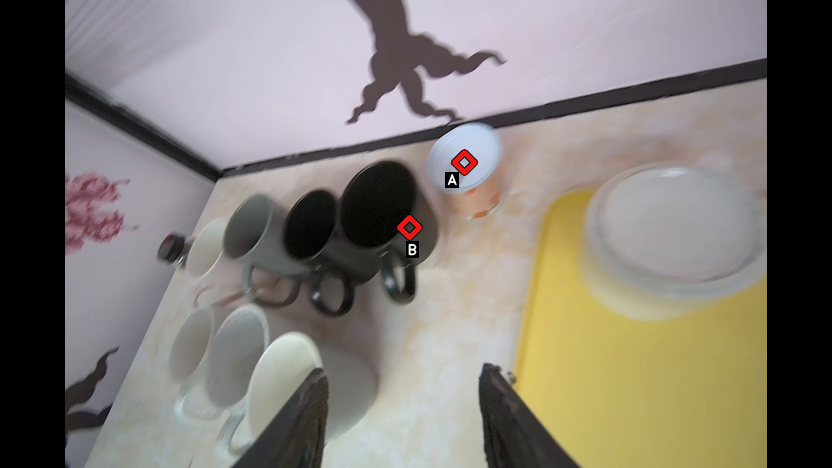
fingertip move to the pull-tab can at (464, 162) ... Right: 2.6 inches, up: 0.8 inches, forward: 8.0 inches.
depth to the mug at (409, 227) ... 8.7 inches.
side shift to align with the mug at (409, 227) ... Right: 0.4 inches.
